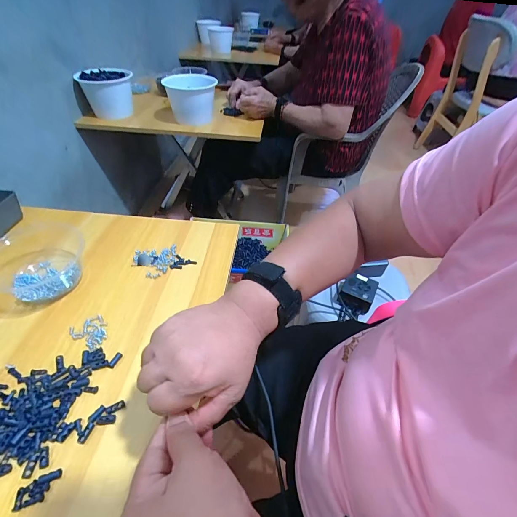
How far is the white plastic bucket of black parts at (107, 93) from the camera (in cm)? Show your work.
Opposite edges: (73, 77), (132, 77)
Actual size ≈ 19.3 cm
Size in pixels = 132 − 73 = 59 px
Focal length ≈ 280 px
Distance from the camera = focal length × actual size ÷ size in pixels = 280 × 19.3 ÷ 59 = 91.6 cm
